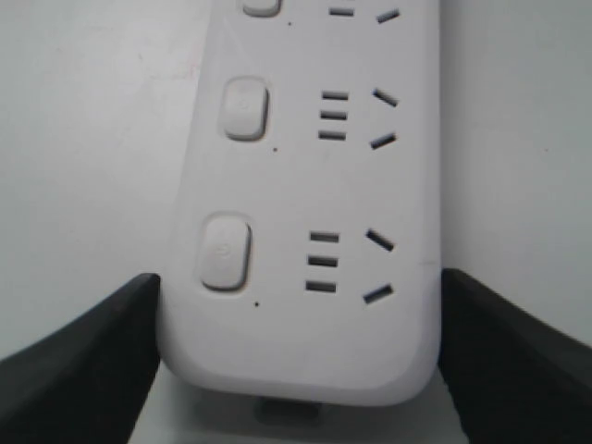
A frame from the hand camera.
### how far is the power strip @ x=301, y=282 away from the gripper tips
Approximately 0.9 inches.

